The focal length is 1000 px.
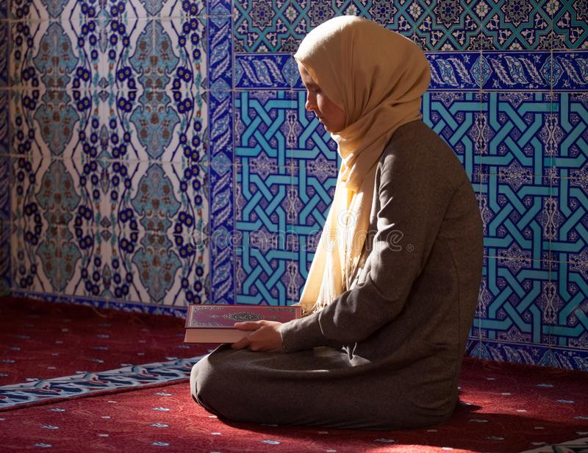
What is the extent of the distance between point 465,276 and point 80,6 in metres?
2.84

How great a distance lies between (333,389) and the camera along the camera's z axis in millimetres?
2777

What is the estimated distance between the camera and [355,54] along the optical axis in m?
2.79

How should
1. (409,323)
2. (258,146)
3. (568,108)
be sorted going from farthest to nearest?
(258,146) > (568,108) > (409,323)

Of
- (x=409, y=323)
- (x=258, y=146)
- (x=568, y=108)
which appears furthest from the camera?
(x=258, y=146)

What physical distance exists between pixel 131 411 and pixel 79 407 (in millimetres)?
183

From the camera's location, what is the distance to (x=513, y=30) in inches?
147

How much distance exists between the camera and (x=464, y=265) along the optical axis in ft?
8.96

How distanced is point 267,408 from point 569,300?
57.6 inches

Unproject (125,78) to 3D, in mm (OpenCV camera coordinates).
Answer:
(-802, -704, 4738)

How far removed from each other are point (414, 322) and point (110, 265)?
2.49m

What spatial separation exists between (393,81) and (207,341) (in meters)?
0.91

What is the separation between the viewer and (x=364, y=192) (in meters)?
2.90

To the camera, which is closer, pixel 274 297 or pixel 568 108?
pixel 568 108

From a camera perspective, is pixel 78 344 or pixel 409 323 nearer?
pixel 409 323

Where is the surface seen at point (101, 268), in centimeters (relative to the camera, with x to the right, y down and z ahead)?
(-96, 21, 494)

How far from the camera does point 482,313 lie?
154 inches

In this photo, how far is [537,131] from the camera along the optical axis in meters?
3.74

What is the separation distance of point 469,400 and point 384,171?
97 centimetres

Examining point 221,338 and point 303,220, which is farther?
point 303,220

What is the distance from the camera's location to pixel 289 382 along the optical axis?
9.17ft

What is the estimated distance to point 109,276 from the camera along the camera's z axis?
4918 mm

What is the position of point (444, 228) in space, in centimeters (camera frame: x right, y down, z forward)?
(41, 1, 272)
